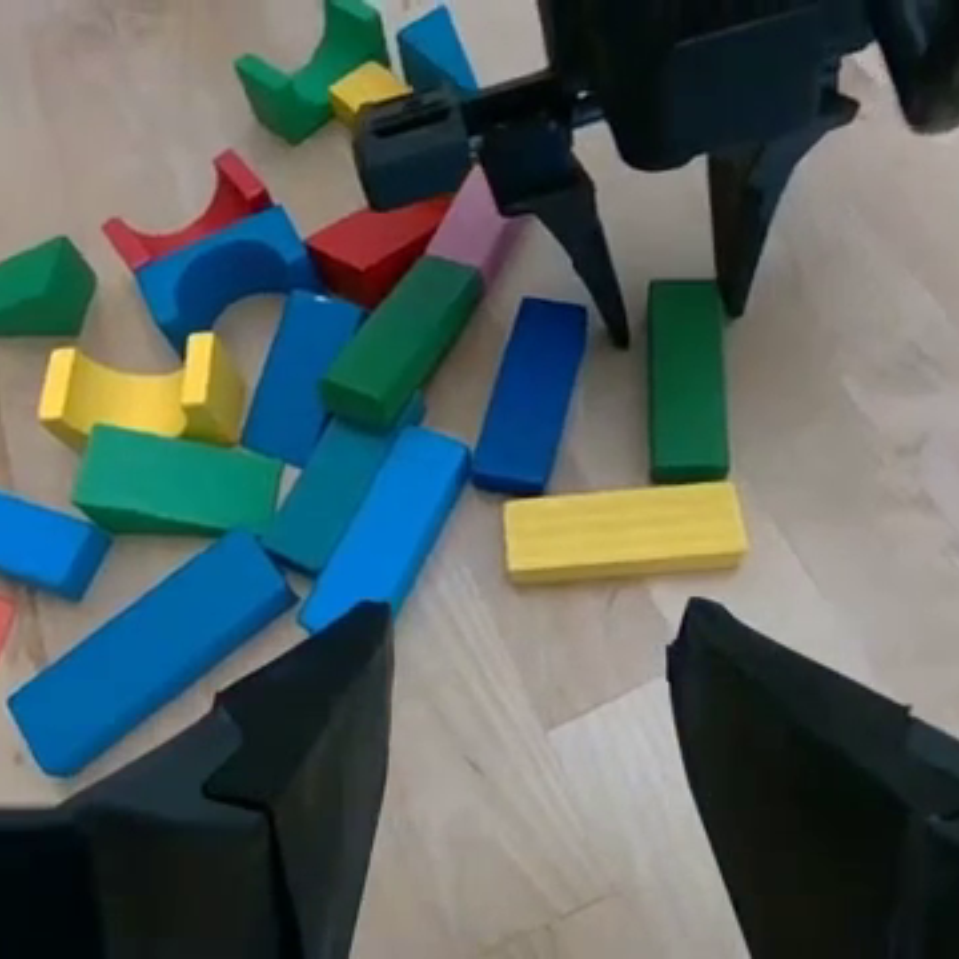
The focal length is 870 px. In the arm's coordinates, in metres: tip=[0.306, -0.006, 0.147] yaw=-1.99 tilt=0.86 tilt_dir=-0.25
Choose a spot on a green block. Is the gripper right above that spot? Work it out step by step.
Green block: pixel (683, 310)
Where the gripper would land: (600, 798)
Gap right in the picture ≈ 0.039 m
Gap up in the picture ≈ 0.156 m
Picture right, in the arm's axes = (cos(yaw), sin(yaw)) = (cos(-1.99), sin(-1.99)) = (-0.407, -0.913)
Picture up, in the arm's axes = (-sin(yaw), cos(yaw)) = (0.913, -0.407)
Move = gap right × picture right + gap up × picture up = 0.039 × (-0.407, -0.913) + 0.156 × (0.913, -0.407) = (0.127, -0.099) m
Target = tip + move = (0.306, -0.006) + (0.127, -0.099) = (0.433, -0.105) m
Length of the move = √(0.127² + (-0.099)²) = 0.161 m
Lined up (within 0.02 m)? 0.161 ≥ 0.02, so no
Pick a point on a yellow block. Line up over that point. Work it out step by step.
Yellow block: pixel (659, 528)
Where the gripper would land: (600, 798)
Gap right in the picture ≈ 0.023 m
Gap up in the picture ≈ 0.076 m
Picture right, in the arm's axes = (cos(yaw), sin(yaw)) = (cos(-1.99), sin(-1.99)) = (-0.407, -0.913)
Picture up, in the arm's axes = (-sin(yaw), cos(yaw)) = (0.913, -0.407)
Move = gap right × picture right + gap up × picture up = 0.023 × (-0.407, -0.913) + 0.076 × (0.913, -0.407) = (0.060, -0.052) m
Target = tip + move = (0.306, -0.006) + (0.060, -0.052) = (0.366, -0.058) m
Length of the move = √(0.060² + (-0.052)²) = 0.079 m
Lined up already (within 0.02 m)? 0.079 ≥ 0.02, so no
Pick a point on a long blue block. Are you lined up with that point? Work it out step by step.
Long blue block: pixel (547, 342)
Where the gripper would land: (600, 798)
Gap right in the picture ≈ -0.008 m
Gap up in the picture ≈ 0.148 m
Picture right, in the arm's axes = (cos(yaw), sin(yaw)) = (cos(-1.99), sin(-1.99)) = (-0.407, -0.913)
Picture up, in the arm's axes = (-sin(yaw), cos(yaw)) = (0.913, -0.407)
Move = gap right × picture right + gap up × picture up = -0.008 × (-0.407, -0.913) + 0.148 × (0.913, -0.407) = (0.138, -0.053) m
Target = tip + move = (0.306, -0.006) + (0.138, -0.053) = (0.444, -0.059) m
Length of the move = √(0.138² + (-0.053)²) = 0.148 m
Lined up (within 0.02 m)? 0.148 ≥ 0.02, so no
